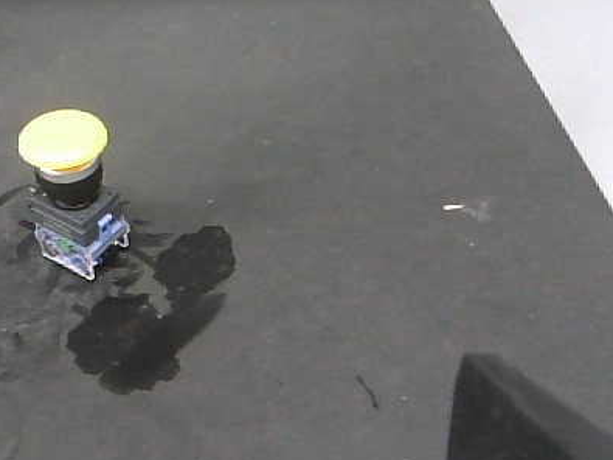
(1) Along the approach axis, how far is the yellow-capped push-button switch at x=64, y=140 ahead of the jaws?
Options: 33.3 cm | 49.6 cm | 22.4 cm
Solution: 22.4 cm
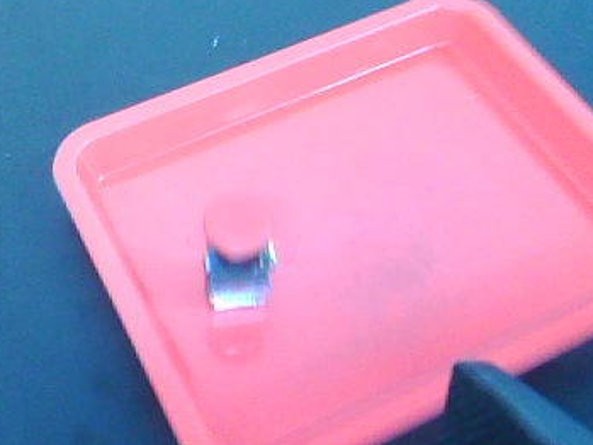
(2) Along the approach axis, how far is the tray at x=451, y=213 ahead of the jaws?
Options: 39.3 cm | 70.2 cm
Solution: 39.3 cm
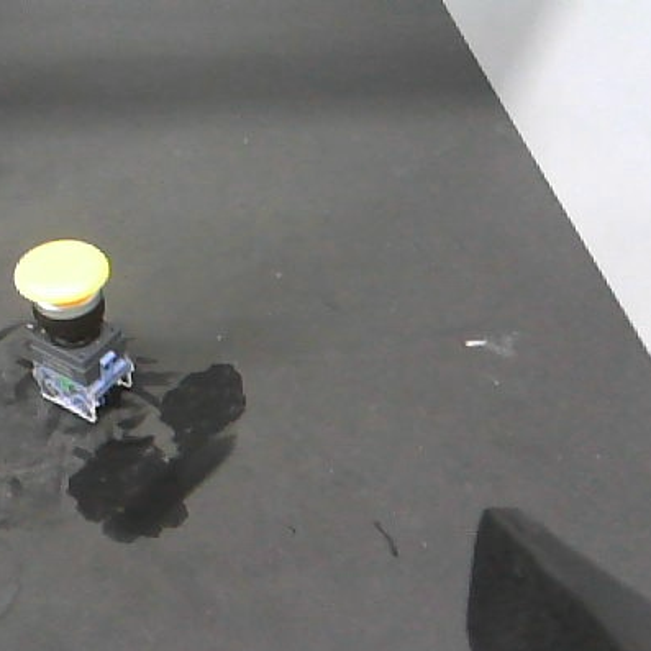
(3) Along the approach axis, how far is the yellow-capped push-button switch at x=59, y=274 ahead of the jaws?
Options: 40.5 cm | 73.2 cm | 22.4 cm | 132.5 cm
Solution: 22.4 cm
